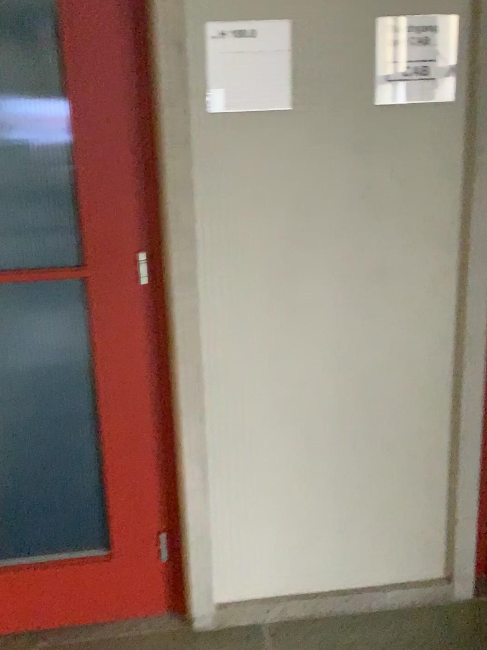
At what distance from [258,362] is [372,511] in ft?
1.98

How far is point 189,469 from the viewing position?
82.1 inches

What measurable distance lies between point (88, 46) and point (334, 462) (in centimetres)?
133

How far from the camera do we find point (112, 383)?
2.06 metres

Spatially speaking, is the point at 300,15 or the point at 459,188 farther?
the point at 459,188

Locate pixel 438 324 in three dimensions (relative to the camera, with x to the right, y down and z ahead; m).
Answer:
(0.55, 0.00, 2.12)

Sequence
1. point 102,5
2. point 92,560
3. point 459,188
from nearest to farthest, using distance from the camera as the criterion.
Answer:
point 102,5
point 459,188
point 92,560

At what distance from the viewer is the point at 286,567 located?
88.1 inches

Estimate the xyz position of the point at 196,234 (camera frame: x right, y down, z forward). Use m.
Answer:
(-0.13, -0.24, 1.94)

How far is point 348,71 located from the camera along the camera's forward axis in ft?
6.24

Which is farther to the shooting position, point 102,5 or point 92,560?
point 92,560

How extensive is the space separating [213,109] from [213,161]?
128 mm

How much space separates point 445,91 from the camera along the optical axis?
6.42ft

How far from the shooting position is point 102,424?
2.08 m

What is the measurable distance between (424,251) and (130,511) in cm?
113

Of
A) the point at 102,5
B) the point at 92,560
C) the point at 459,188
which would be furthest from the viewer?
the point at 92,560

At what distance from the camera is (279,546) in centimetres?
222

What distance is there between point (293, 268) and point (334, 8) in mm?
659

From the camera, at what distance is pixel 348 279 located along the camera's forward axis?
204 cm

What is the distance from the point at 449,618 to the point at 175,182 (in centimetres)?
153

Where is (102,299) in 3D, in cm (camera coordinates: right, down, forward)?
(-39, -7, 200)

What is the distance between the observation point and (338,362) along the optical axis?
2.10 m
